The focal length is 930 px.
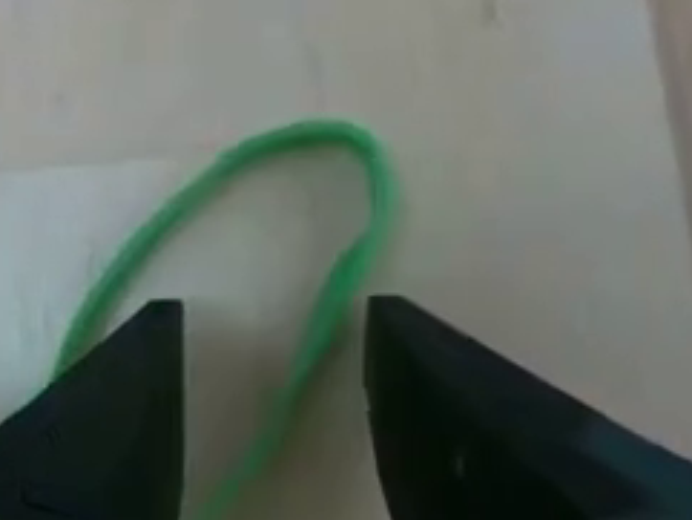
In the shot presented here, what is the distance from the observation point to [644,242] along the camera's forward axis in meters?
0.117

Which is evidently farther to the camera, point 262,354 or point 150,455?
point 262,354

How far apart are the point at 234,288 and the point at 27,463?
0.052 meters

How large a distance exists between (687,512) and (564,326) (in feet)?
0.167

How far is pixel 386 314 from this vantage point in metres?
0.104

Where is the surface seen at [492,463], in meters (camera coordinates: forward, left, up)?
(0.077, -0.011, -0.016)

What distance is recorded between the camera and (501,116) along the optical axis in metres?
0.119

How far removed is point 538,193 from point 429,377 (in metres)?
0.038

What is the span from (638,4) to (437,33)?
25 millimetres

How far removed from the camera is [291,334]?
0.115 meters

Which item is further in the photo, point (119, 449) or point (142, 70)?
point (142, 70)

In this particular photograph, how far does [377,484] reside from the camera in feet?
0.372

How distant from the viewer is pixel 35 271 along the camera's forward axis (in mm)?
115

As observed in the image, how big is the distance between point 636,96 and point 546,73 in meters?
0.011

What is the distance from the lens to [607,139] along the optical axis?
0.390 feet

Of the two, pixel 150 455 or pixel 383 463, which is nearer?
pixel 150 455

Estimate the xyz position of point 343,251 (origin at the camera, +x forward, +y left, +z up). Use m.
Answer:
(0.116, 0.001, 0.001)

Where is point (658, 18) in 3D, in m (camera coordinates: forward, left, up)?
(0.121, -0.038, 0.030)

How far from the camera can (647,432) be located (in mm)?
115

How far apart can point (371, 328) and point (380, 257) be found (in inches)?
0.50

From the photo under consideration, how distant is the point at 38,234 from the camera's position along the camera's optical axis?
11.5cm
